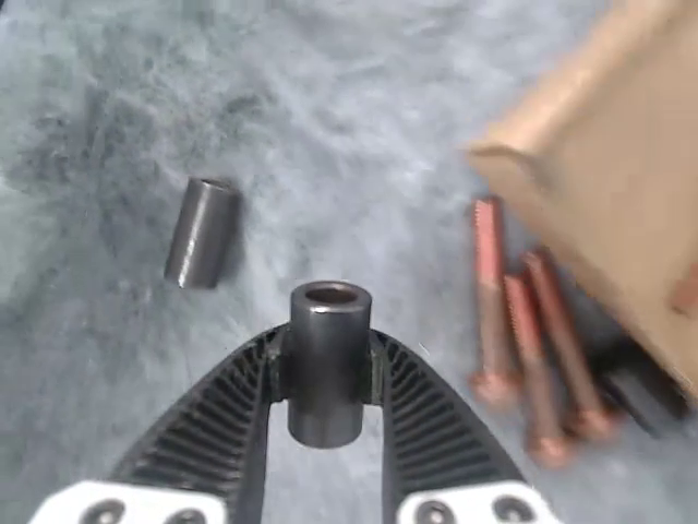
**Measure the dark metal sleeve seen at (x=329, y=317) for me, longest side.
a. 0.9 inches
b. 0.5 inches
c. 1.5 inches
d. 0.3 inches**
c. 1.5 inches

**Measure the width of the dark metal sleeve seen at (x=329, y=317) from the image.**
0.7 inches.

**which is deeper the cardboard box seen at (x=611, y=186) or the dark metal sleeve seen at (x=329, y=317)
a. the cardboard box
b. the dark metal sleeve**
a. the cardboard box

